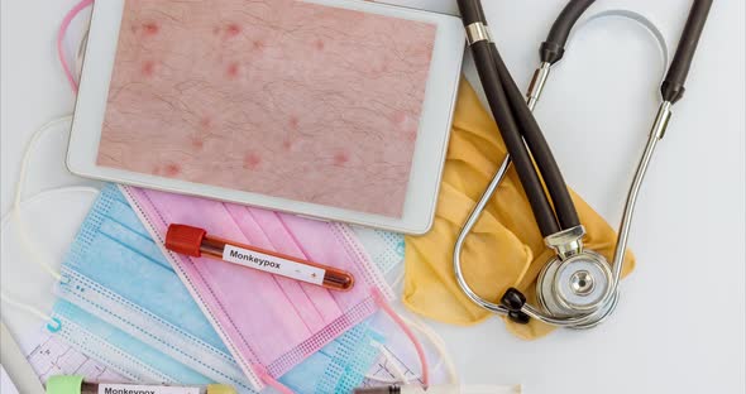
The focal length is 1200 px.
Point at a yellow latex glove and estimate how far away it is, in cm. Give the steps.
Position in the image: (492, 236)
Edges: (469, 85), (482, 320)
Span in pixels = sqrt((482 - 469)**2 + (320 - 85)**2) = 235 px
Actual span ~ 13.0 cm
Distance = focal length * actual span / span in pixels = 1200 * 13.0 / 235 = 66.4 cm
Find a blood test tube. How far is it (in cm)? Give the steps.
Position in the image: (254, 256)
Edges: (166, 234), (353, 284)
Span in pixels = sqrt((353 - 166)**2 + (284 - 234)**2) = 194 px
Actual span ~ 10.7 cm
Distance = focal length * actual span / span in pixels = 1200 * 10.7 / 194 = 66.2 cm
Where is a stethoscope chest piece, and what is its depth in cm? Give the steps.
Position in the image: (575, 280)
Edges: (562, 232), (588, 327)
Span in pixels = sqrt((588 - 562)**2 + (327 - 232)**2) = 98 px
Actual span ~ 5.2 cm
Distance = focal length * actual span / span in pixels = 1200 * 5.2 / 98 = 63.7 cm
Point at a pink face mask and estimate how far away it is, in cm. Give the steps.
Position in the image: (259, 296)
Edges: (123, 190), (350, 326)
Span in pixels = sqrt((350 - 123)**2 + (326 - 190)**2) = 265 px
Actual span ~ 14.8 cm
Distance = focal length * actual span / span in pixels = 1200 * 14.8 / 265 = 67.0 cm
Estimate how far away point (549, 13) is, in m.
0.670
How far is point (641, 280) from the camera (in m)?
0.659
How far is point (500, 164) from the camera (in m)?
0.660
